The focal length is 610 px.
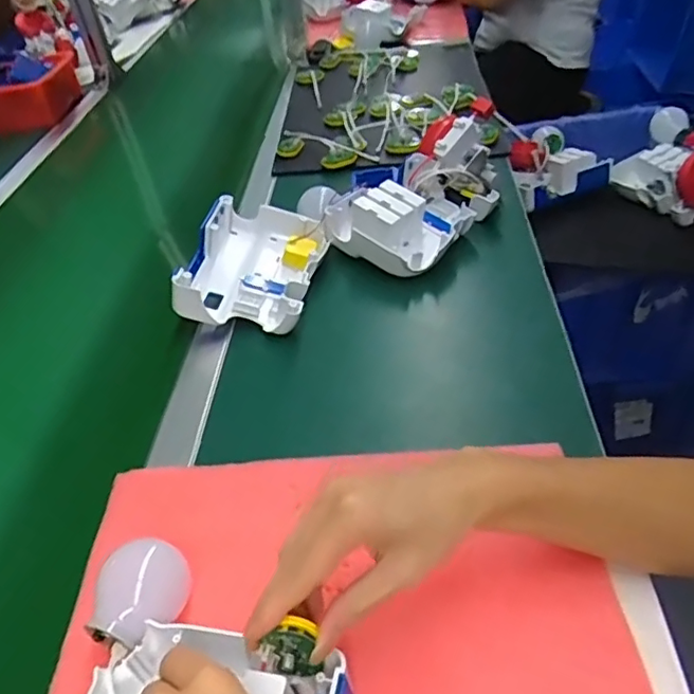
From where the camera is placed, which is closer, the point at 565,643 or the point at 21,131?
the point at 565,643

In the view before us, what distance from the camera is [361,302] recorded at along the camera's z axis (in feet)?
2.23

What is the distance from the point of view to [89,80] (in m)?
1.24

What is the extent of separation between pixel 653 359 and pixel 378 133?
0.69 m

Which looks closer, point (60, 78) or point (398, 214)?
point (398, 214)

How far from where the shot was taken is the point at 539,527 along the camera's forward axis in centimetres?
38.0

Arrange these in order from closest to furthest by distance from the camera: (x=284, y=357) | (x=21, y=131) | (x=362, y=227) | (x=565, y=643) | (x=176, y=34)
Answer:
1. (x=565, y=643)
2. (x=284, y=357)
3. (x=362, y=227)
4. (x=21, y=131)
5. (x=176, y=34)

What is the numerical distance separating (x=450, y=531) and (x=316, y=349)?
0.31m

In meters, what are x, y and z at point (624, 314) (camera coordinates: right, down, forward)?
(0.494, -0.057, 1.083)

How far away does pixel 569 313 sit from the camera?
1.07m

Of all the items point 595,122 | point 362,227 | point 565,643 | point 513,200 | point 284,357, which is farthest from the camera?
point 595,122

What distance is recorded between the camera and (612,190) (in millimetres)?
1041

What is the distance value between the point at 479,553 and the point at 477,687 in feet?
0.26

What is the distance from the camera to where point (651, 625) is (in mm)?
371

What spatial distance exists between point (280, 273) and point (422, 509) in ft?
1.45

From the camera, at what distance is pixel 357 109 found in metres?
1.02

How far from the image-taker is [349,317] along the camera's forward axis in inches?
25.88

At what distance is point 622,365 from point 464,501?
3.043ft

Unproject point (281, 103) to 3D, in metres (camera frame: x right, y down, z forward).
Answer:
(-0.115, -0.432, 1.077)

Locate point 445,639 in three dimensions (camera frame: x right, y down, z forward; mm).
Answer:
(65, 191, 398)

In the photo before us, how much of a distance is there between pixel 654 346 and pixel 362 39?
811 millimetres

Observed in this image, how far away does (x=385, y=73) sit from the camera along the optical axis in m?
1.11
